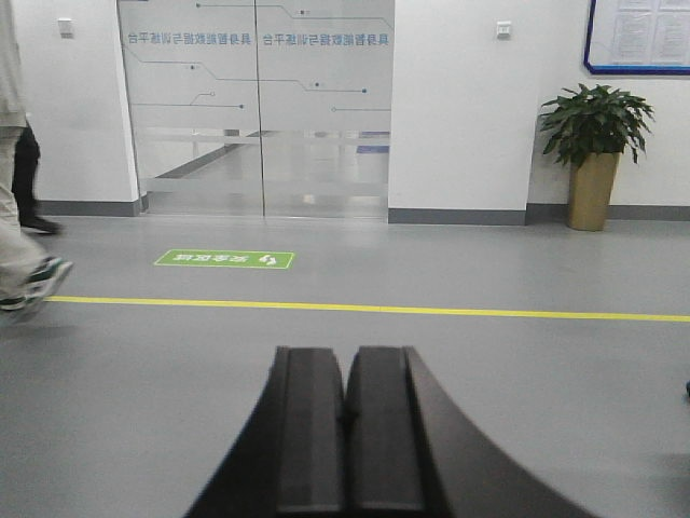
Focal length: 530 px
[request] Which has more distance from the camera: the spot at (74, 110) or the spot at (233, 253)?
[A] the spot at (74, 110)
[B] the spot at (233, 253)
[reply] [A] the spot at (74, 110)
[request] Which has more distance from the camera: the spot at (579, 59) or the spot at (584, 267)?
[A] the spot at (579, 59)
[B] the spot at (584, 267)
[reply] [A] the spot at (579, 59)
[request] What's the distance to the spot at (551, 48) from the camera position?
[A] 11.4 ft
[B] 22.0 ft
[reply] [A] 11.4 ft
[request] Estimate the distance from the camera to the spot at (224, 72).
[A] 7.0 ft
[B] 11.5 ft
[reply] [B] 11.5 ft
